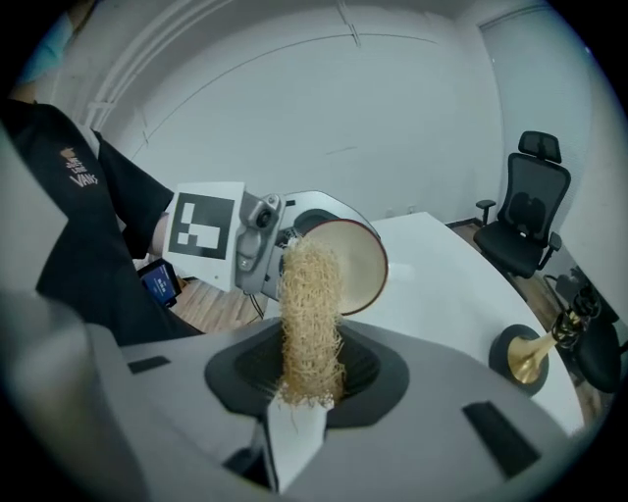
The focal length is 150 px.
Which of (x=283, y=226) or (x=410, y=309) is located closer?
(x=283, y=226)

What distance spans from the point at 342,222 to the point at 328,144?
4.511 feet

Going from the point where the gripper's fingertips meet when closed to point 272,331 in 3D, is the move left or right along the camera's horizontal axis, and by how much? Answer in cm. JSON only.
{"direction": "left", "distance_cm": 1.8}

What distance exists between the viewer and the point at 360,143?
1.15 m

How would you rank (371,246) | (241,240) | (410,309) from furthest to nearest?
(410,309) → (371,246) → (241,240)

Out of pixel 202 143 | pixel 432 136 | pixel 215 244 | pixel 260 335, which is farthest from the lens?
pixel 202 143

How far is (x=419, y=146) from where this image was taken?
3.563 ft

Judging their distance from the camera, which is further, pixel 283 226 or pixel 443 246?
pixel 443 246

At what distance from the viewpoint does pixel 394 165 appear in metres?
1.22

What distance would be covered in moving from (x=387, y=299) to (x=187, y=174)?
7.174 ft

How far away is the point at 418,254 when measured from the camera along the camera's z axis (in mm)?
381

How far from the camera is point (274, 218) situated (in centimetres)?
12.9

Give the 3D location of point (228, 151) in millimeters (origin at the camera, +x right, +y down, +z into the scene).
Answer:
(-866, -966, 1229)

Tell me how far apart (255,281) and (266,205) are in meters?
0.07

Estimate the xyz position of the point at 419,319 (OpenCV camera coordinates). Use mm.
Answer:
(214, 147, 245)

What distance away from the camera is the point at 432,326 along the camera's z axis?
22.2 centimetres

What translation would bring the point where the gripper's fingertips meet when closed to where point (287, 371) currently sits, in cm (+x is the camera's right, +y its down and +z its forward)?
(-1.1, 3.0, -2.5)

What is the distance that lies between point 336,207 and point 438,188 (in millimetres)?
1852

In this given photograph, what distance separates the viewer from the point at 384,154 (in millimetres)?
1179

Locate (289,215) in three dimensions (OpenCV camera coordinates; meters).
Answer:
(-0.023, -0.031, 0.144)

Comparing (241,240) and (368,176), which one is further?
(368,176)

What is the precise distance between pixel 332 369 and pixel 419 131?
1.79 m

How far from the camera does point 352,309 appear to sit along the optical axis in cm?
13.9

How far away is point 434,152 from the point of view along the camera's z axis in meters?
1.09

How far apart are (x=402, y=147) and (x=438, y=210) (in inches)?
33.66

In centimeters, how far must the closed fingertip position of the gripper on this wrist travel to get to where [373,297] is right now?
7.5

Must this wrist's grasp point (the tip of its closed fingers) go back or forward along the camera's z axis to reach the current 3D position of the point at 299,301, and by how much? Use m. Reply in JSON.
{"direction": "back", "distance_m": 0.019}
